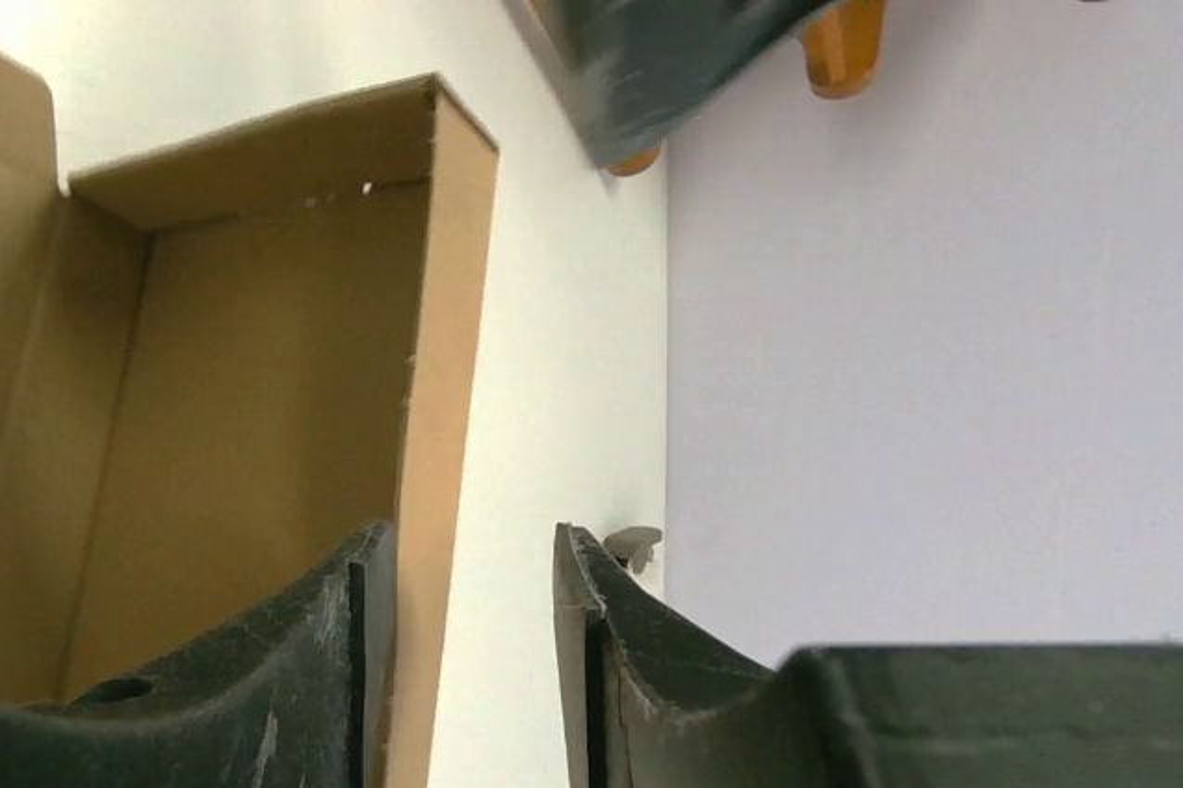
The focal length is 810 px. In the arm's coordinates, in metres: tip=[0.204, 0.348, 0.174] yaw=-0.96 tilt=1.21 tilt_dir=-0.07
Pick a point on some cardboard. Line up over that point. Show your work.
Cardboard: pixel (71, 400)
Spot straight below the gripper: (22, 492)
Offset right in the picture ≈ 0.015 m
Offset up in the picture ≈ 0.027 m
Picture right, in the arm's axes = (cos(yaw), sin(yaw)) = (cos(-0.96), sin(-0.96)) = (0.574, -0.819)
Picture up, in the arm's axes = (-sin(yaw), cos(yaw)) = (0.819, 0.574)
Move = offset right × picture right + offset up × picture up = 0.015 × (0.574, -0.819) + 0.027 × (0.819, 0.574) = (0.031, 0.003) m
New position = tip + move = (0.204, 0.348) + (0.031, 0.003) = (0.235, 0.351) m
Length of the move = √(0.031² + 0.003²) = 0.031 m
Lined up to begin with (within 0.02 m)? 0.031 ≥ 0.02, so no
